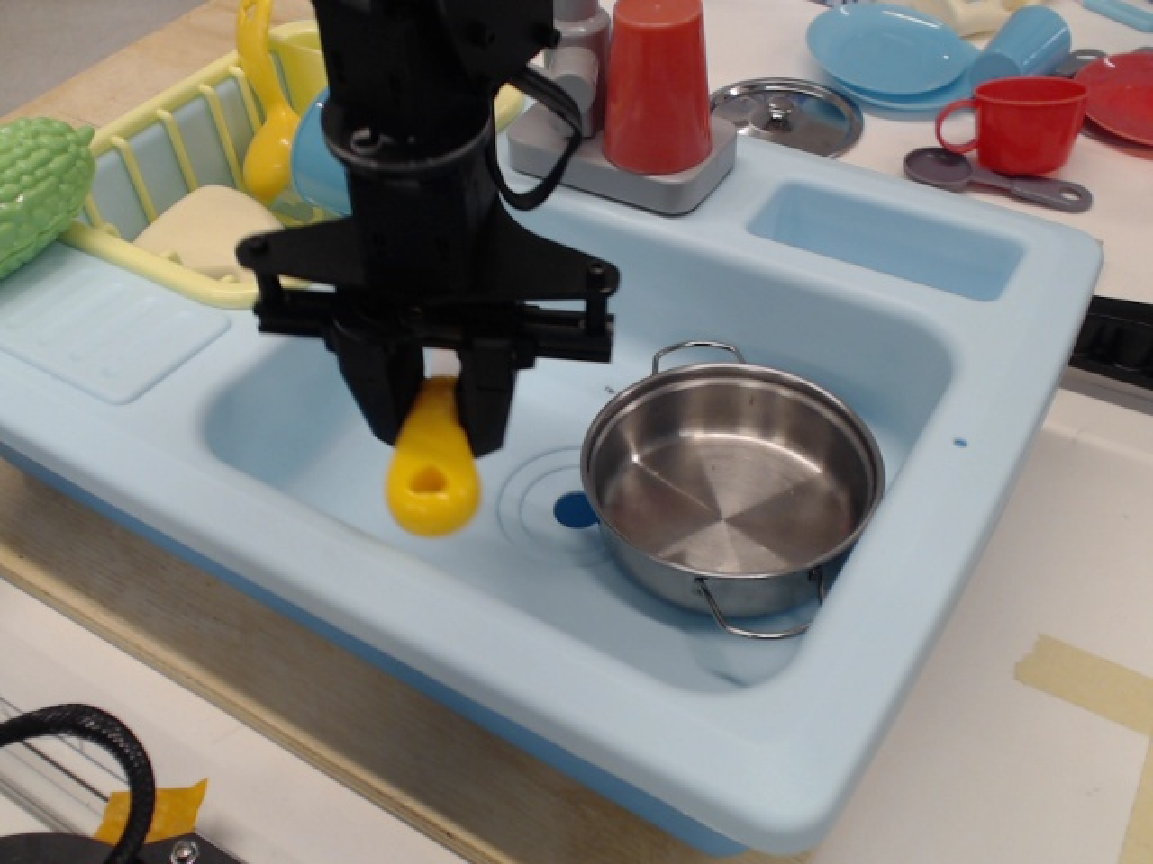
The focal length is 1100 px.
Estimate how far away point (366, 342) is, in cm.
29.8
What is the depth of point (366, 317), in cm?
29.8
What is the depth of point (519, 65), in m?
0.250
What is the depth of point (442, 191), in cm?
26.0
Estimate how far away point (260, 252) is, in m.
0.294
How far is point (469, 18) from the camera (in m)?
0.226
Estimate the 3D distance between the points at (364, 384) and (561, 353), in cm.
5.7
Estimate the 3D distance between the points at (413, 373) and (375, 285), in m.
0.059
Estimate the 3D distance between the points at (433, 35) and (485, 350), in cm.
8.9
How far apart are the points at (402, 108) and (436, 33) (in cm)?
1.8
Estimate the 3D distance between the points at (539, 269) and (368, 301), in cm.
4.8
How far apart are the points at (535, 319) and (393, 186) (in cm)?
6.0
